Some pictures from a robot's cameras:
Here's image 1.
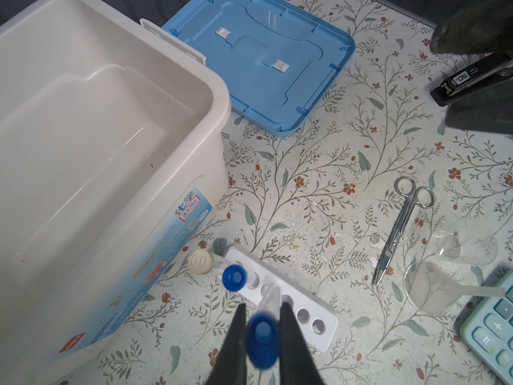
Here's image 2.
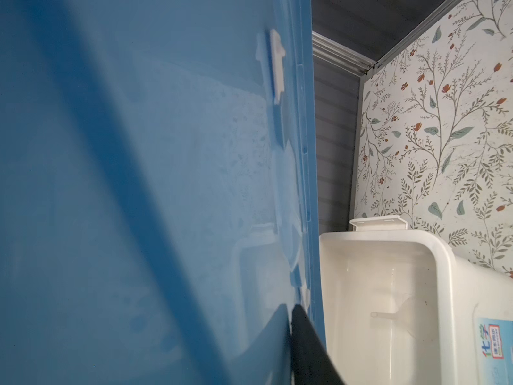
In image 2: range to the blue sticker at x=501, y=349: 21.4 centimetres
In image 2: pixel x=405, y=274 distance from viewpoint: 39.6 centimetres
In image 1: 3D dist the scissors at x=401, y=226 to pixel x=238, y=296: 24.3 centimetres
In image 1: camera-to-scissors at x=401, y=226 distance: 29.8 centimetres
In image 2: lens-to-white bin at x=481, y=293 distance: 22.0 centimetres
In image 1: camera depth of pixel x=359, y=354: 25.8 centimetres
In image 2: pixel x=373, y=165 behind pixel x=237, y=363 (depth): 44.9 centimetres
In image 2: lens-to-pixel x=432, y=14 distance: 49.2 centimetres
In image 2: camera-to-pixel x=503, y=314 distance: 22.7 centimetres
